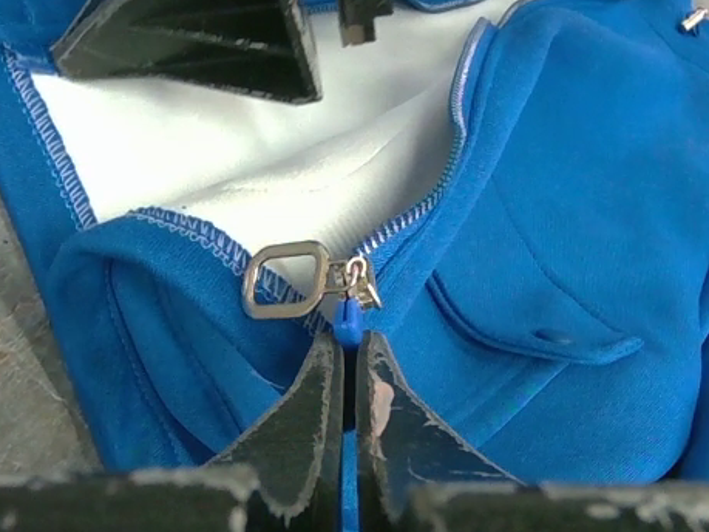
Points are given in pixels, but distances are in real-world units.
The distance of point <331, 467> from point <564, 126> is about 0.313 m.
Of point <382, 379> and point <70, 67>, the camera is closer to point <382, 379>.
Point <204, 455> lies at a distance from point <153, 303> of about 0.044 m.
